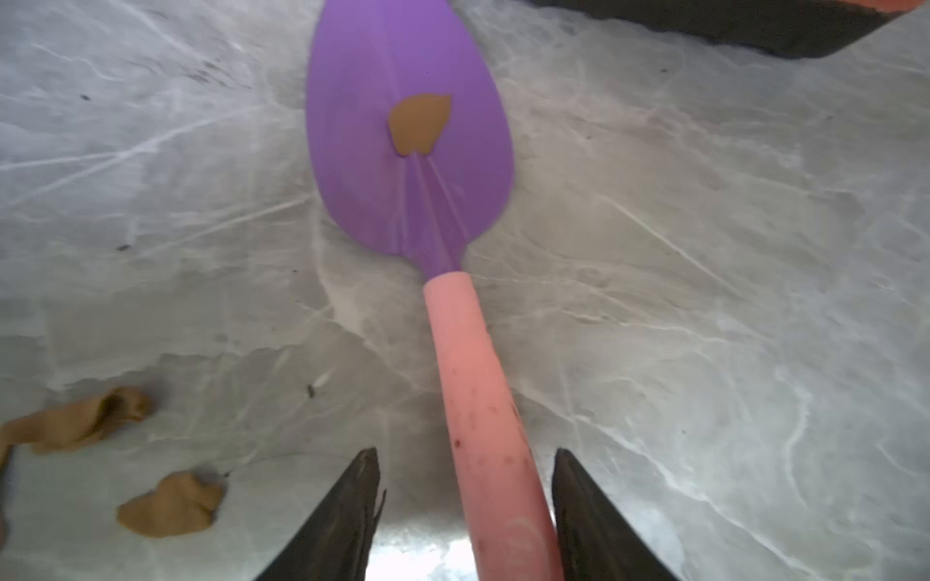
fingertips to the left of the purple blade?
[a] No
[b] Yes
a
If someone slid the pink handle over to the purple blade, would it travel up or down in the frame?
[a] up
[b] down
a
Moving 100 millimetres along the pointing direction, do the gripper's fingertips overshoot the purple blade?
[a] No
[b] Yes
b
